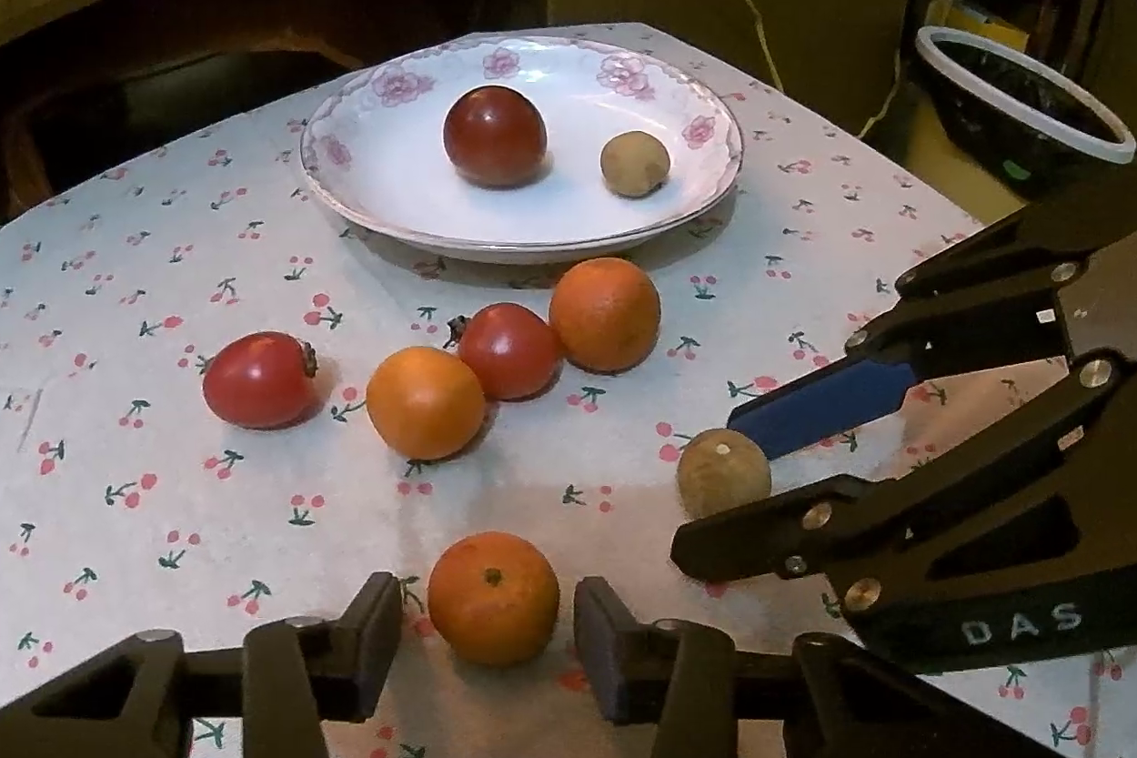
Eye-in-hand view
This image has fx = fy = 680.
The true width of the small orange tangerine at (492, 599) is 3 centimetres.
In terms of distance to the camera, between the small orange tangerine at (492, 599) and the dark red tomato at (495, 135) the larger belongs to the dark red tomato.
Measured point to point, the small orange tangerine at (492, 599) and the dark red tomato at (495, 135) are 18 centimetres apart.
